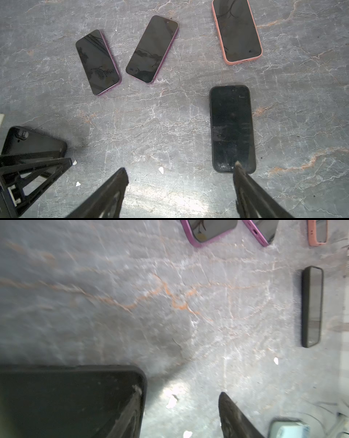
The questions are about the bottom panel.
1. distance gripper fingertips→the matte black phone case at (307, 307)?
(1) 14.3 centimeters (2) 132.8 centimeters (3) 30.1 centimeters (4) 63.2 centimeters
(3) 30.1 centimeters
